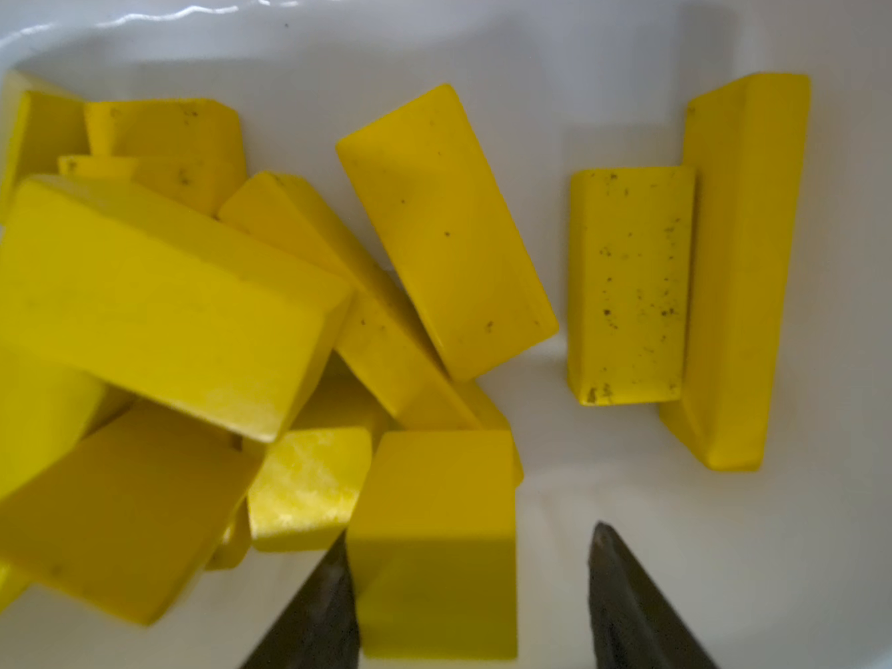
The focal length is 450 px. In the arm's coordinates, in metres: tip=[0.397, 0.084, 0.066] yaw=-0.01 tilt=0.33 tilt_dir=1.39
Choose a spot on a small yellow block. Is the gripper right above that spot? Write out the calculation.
Small yellow block: pixel (434, 541)
Where the gripper would land: (481, 551)
Gap right in the picture ≈ -0.009 m
Gap up in the picture ≈ 0.014 m
Picture right, in the arm's axes = (cos(yaw), sin(yaw)) = (cos(-0.01), sin(-0.01)) = (1.000, -0.010)
Picture up, in the arm's axes = (-sin(yaw), cos(yaw)) = (0.010, 1.000)
Move = gap right × picture right + gap up × picture up = -0.009 × (1.000, -0.010) + 0.014 × (0.010, 1.000) = (-0.009, 0.014) m
Target = tip + move = (0.397, 0.084) + (-0.009, 0.014) = (0.388, 0.098) m
Distance to move = √((-0.009)² + 0.014²) = 0.017 m
Lined up (within 0.02 m)? 0.017 < 0.02, so yes
